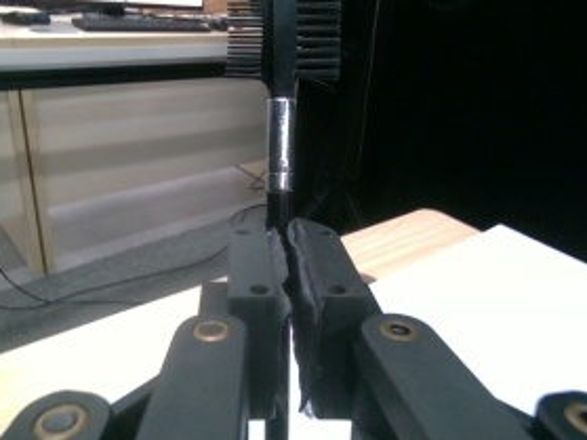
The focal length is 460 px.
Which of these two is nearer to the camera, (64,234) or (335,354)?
(335,354)

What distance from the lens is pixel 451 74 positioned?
1.199 metres

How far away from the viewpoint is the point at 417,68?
1282 millimetres

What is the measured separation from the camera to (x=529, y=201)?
109.9 cm

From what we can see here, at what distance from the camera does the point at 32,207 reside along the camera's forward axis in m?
1.257

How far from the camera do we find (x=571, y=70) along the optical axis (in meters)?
0.980

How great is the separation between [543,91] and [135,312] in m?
0.979

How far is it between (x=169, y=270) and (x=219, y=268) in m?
0.178

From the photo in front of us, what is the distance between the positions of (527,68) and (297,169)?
2.132 ft

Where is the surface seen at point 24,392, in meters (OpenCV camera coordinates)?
(-0.195, 0.125, 0.305)

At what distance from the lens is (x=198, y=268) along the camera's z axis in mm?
1576

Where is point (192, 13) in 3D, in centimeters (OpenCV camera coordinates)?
(-38.3, -77.6, 169.5)

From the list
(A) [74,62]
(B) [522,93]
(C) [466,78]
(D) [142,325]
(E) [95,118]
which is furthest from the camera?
(E) [95,118]

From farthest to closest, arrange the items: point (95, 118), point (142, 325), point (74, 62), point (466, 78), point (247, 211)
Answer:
point (247, 211) > point (95, 118) > point (466, 78) > point (74, 62) > point (142, 325)

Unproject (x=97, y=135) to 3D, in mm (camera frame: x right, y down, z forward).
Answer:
(-596, -257, 1331)

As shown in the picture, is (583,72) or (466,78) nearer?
(583,72)

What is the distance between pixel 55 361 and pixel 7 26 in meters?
1.168

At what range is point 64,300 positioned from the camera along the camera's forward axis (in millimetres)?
1300

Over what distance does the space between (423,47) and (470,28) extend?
13.8 centimetres

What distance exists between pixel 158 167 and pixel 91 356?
1.270 metres

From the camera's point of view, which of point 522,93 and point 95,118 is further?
point 95,118

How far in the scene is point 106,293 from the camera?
4.474ft

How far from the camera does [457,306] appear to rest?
459 mm
